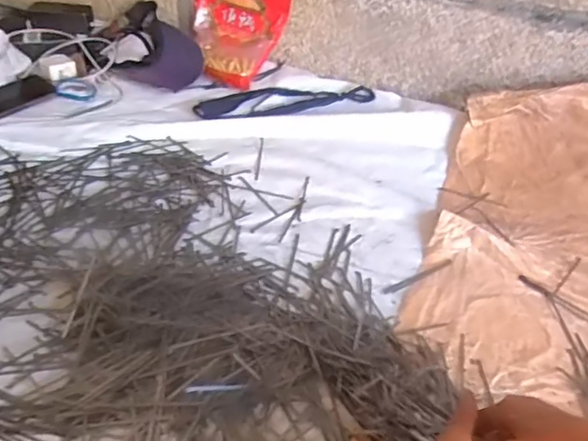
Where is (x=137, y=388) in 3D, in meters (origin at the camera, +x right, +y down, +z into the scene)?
(-0.160, 0.172, 0.559)

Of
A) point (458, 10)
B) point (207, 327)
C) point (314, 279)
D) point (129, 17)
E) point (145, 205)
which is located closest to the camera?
point (207, 327)

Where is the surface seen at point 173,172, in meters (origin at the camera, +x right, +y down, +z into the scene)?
(-0.191, -0.076, 0.864)

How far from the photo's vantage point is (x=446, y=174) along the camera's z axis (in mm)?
941

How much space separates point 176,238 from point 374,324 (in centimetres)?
29.7

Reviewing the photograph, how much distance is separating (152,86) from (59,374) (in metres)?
0.67

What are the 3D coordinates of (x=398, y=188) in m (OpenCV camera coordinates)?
(0.173, -0.053, 0.902)

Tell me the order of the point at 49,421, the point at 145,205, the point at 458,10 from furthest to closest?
1. the point at 458,10
2. the point at 145,205
3. the point at 49,421

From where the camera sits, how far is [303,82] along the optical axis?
1131 millimetres

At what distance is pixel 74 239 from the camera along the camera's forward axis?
743mm

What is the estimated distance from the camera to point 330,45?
3.742 feet

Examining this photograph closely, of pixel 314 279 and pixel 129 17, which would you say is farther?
pixel 129 17

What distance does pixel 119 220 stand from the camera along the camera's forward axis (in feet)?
2.54

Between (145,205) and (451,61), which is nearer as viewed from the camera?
(145,205)

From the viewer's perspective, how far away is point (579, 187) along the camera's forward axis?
93.1cm

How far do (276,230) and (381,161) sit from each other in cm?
27.5

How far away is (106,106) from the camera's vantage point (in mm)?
1006

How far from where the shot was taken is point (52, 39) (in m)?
1.10

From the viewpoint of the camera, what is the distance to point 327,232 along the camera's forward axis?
2.621ft

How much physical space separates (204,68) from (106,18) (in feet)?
1.11

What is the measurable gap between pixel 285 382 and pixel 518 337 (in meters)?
0.31

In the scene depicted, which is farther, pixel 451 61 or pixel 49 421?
pixel 451 61

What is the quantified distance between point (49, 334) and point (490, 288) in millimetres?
558
